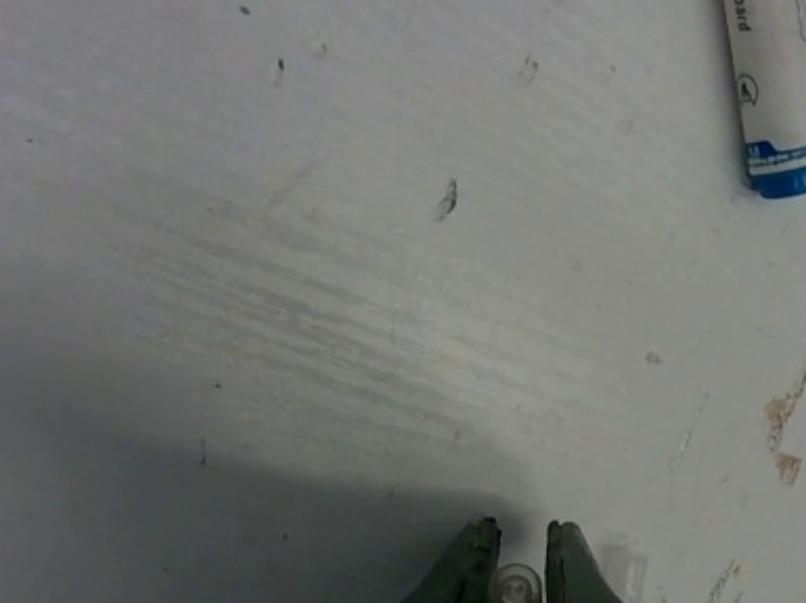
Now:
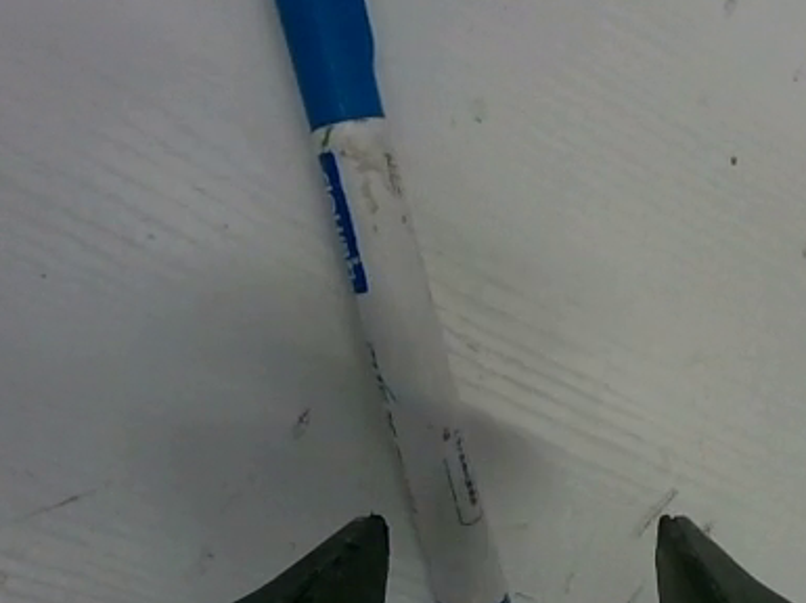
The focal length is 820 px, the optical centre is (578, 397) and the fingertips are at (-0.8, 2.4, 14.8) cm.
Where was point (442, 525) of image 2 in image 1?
[782, 37]
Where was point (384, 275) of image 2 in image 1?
out of view
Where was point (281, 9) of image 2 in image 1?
out of view
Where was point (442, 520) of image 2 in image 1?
[783, 31]
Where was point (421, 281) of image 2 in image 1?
out of view
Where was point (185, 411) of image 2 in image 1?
out of view
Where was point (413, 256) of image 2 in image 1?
out of view
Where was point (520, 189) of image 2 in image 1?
out of view
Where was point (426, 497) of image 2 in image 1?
[767, 0]
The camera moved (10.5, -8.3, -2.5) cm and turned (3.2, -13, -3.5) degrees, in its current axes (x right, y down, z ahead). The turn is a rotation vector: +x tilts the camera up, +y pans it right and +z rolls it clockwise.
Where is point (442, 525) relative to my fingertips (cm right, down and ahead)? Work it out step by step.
Match in image 1: (782, 37)
Lens distortion: small
Corrected for the turn = (782, 37) rotated by (-3.2, 13, 3.5) degrees = (1010, 81)
Disparity in x = 1010 − 442 = 568 px
Pixels from centre = 1010 − 578 = 432 px
Depth = (focal length × move right − pixels from centre × move ahead) ÷ disparity = (820 × 10.5 − 432 × (-2.5)) ÷ 568 = (8610 − (-1080)) ÷ 568 = 9690 ÷ 568 = 17.1 cm
Right of the camera = (x − centre x) × depth ÷ focal length = (442 − 578) × 17.1 ÷ 820 = -2.8 cm
Down from the camera = (y − centre y) × depth ÷ focal length = (525 − 397) × 17.1 ÷ 820 = 2.7 cm
Offset = (right, down, depth) − fingertips = (-2.8, 2.7, 17.1) − (-0.8, 2.4, 14.8) = (-2.0, 0.3, 2.3) cm
Between the fingers? no
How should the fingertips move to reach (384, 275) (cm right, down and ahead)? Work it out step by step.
Match in image 1: out of view, so can't triangulate
Estimated depth ≈ 16.2 cm
Right of the camera = (x − centre x) × depth ÷ focal length = (384 − 578) × 16.2 ÷ 820 = -3.8 cm
Down from the camera = (y − centre y) × depth ÷ focal length = (275 − 397) × 16.2 ÷ 820 = -2.4 cm
Offset = (right, down, depth) − fingertips = (-3.8, -2.4, 16.2) − (-0.8, 2.4, 14.8) = (-3.0, -4.8, 1.4) cm
Between the fingers? no
